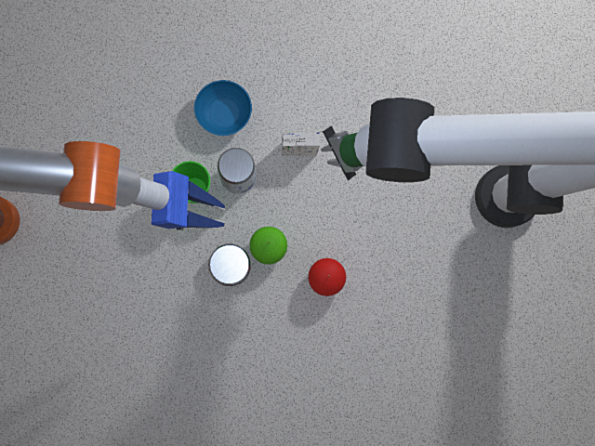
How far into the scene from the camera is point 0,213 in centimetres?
142.0

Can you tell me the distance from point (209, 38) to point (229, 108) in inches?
6.42

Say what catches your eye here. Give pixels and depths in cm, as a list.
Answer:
- box [300,143]: 143.6 cm

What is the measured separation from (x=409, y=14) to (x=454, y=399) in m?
0.832

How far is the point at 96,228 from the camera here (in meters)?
1.476

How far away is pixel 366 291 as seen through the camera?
1.483m

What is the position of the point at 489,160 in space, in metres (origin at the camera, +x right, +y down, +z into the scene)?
(0.286, -0.094, 1.064)

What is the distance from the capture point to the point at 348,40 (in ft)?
5.115

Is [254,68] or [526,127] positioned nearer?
[526,127]

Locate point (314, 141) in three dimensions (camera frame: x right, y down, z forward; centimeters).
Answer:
(3.5, -16.4, 143.8)

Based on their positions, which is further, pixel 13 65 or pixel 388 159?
pixel 13 65

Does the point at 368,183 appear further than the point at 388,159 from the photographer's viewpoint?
Yes

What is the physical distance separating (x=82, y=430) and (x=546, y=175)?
1.012 m

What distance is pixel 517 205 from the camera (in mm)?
1324

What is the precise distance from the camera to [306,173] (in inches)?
59.56

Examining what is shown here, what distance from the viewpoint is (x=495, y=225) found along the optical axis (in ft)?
4.951

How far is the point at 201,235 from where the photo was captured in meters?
1.484

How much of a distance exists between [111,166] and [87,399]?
2.134 feet
